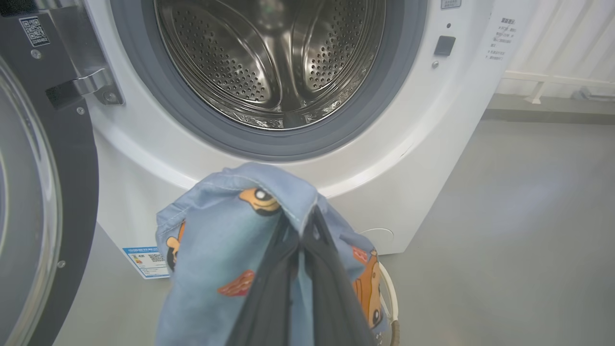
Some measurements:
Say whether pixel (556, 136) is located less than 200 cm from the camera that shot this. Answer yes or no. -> yes
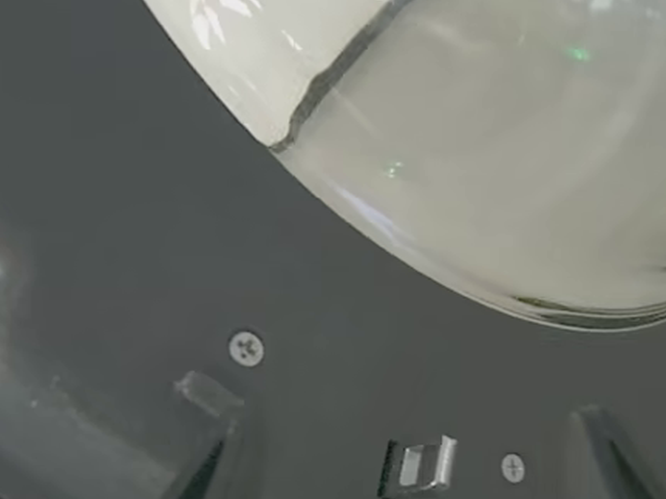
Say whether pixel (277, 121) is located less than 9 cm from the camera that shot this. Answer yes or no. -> no
